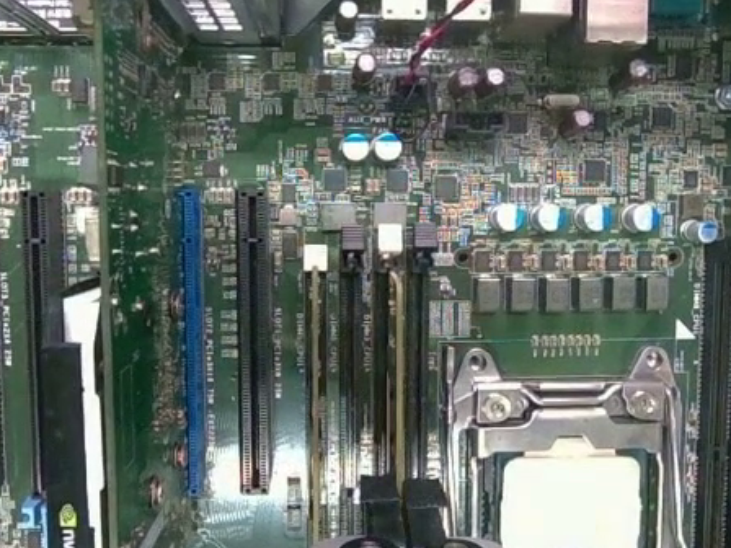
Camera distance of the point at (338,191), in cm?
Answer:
19.4 cm
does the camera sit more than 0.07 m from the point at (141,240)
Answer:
yes
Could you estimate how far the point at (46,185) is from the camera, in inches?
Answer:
7.4 in
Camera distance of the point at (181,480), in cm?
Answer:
18.0 cm
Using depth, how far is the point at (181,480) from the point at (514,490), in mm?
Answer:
98 mm
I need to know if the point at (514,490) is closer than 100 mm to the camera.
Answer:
no
